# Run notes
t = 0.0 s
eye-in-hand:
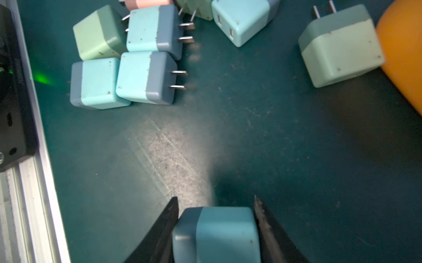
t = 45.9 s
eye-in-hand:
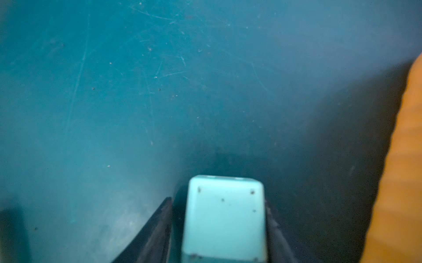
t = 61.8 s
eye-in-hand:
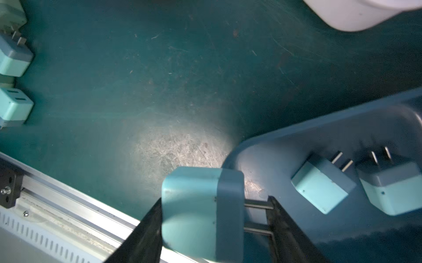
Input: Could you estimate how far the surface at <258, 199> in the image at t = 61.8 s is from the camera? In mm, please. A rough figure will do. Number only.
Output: 199
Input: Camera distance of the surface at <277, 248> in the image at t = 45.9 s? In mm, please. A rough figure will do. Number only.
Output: 64
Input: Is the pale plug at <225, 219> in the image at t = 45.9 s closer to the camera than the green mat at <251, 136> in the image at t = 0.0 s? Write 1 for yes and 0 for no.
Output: 1
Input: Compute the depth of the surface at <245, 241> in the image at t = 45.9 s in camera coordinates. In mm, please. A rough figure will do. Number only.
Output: 71
